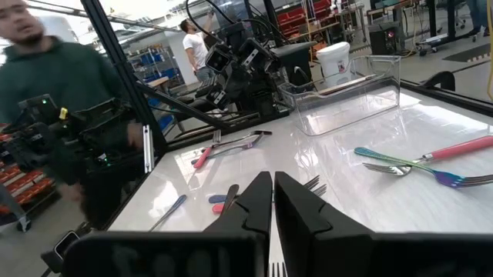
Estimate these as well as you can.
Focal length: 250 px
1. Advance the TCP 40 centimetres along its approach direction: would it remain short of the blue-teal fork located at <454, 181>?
no
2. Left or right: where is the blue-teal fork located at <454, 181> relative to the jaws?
right
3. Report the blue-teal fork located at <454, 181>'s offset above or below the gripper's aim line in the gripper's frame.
down: 10.6 centimetres
